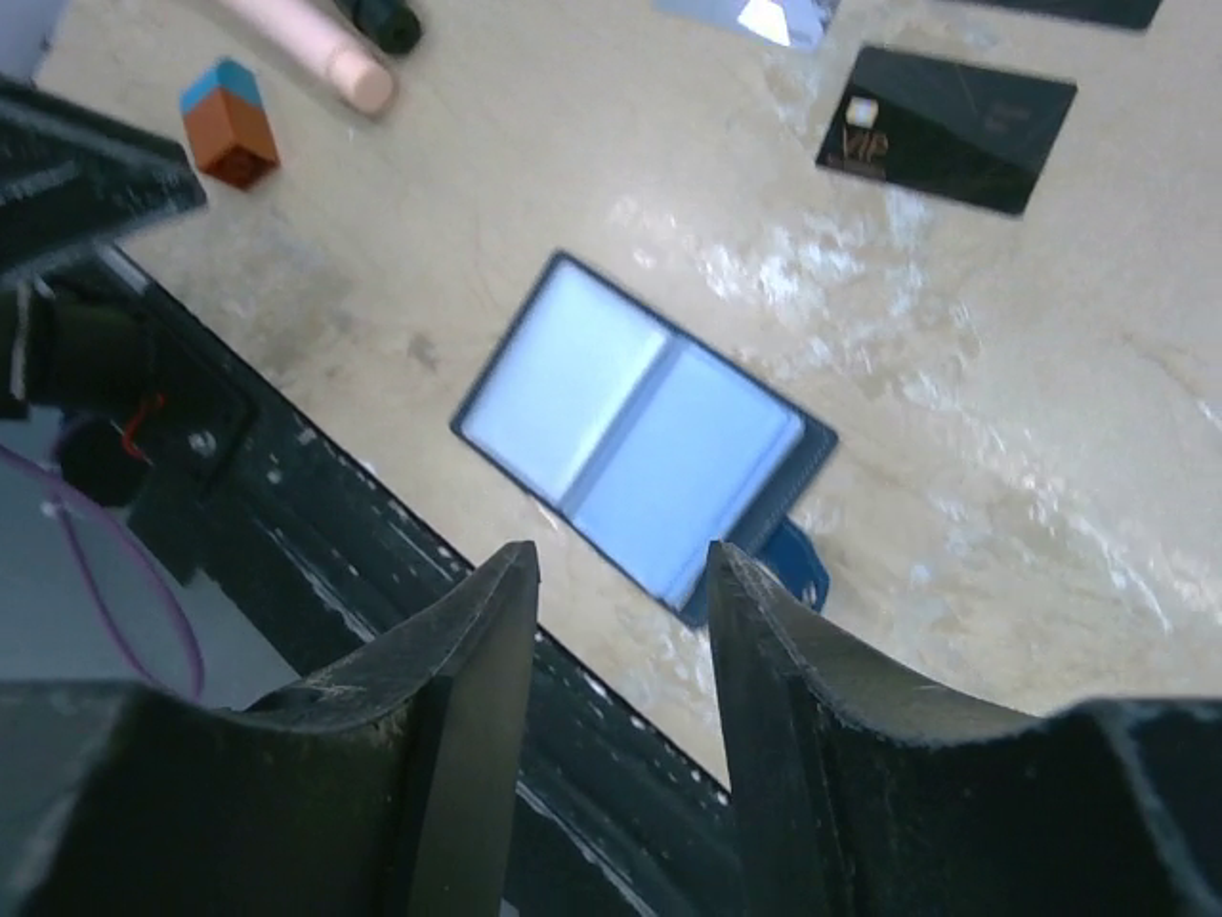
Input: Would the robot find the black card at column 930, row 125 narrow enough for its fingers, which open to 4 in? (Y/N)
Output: Y
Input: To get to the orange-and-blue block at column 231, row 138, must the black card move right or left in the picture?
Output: left
